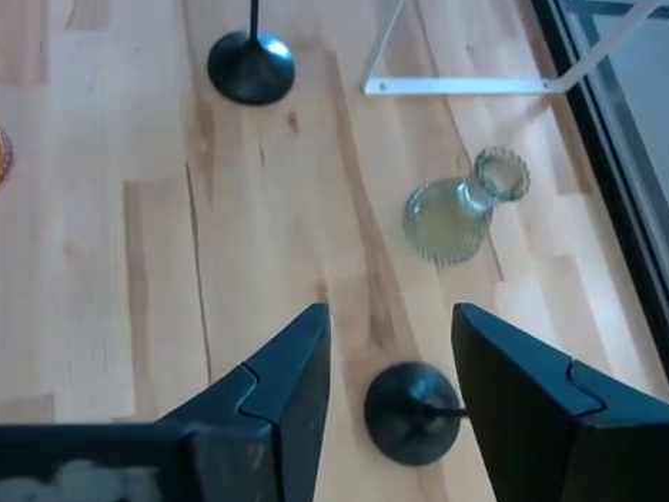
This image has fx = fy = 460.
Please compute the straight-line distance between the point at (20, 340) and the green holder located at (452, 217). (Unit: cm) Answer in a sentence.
That's roughly 28.8 centimeters.
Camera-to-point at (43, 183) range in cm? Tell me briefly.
31.9 centimeters, roughly.
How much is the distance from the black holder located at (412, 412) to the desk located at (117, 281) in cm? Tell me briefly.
roughly 21.2 centimeters
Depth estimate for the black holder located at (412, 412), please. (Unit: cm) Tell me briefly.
Maybe 30.4 centimeters.
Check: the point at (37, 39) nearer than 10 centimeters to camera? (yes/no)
no
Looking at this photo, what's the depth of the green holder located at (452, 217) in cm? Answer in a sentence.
That's 32.8 centimeters.
